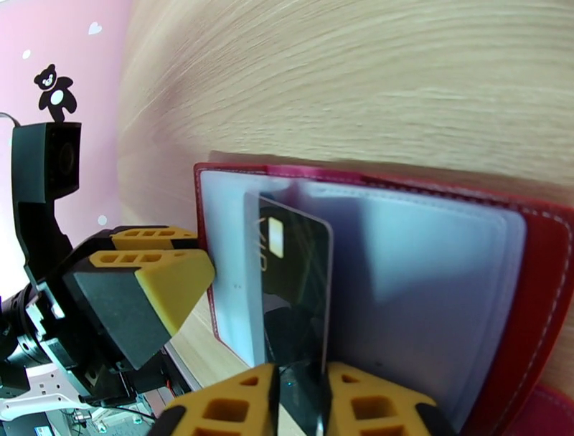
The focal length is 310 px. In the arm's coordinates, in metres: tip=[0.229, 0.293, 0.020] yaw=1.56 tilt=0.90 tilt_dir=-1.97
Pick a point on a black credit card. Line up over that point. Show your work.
Black credit card: at (295, 241)
Going straight down, the gripper lands at: (303, 375)
Offset right in the image ≈ -0.003 m
Offset up in the image ≈ 0.045 m
Image right, in the arm's axes = (cos(yaw), sin(yaw)) = (cos(1.56), sin(1.56)) = (0.011, 1.000)
Image up, in the arm's axes = (-sin(yaw), cos(yaw)) = (-1.000, 0.011)
Move = offset right × image right + offset up × image up = -0.003 × (0.011, 1.000) + 0.045 × (-1.000, 0.011) = (-0.045, -0.003) m
New position = tip + move = (0.229, 0.293) + (-0.045, -0.003) = (0.184, 0.290) m
Length of the move = √((-0.045)² + (-0.003)²) = 0.045 m
Lined up to begin with (within 0.02 m)? 0.045 ≥ 0.02, so no
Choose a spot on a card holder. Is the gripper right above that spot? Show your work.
Card holder: at (524, 333)
Going straight down, the gripper lands at: (303, 375)
Offset right in the image ≈ 0.059 m
Offset up in the image ≈ 0.033 m
Image right, in the arm's axes = (cos(yaw), sin(yaw)) = (cos(1.56), sin(1.56)) = (0.011, 1.000)
Image up, in the arm's axes = (-sin(yaw), cos(yaw)) = (-1.000, 0.011)
Move = offset right × image right + offset up × image up = 0.059 × (0.011, 1.000) + 0.033 × (-1.000, 0.011) = (-0.032, 0.059) m
New position = tip + move = (0.229, 0.293) + (-0.032, 0.059) = (0.197, 0.352) m
Length of the move = √((-0.032)² + 0.059²) = 0.067 m
Lined up (within 0.02 m)? 0.067 ≥ 0.02, so no
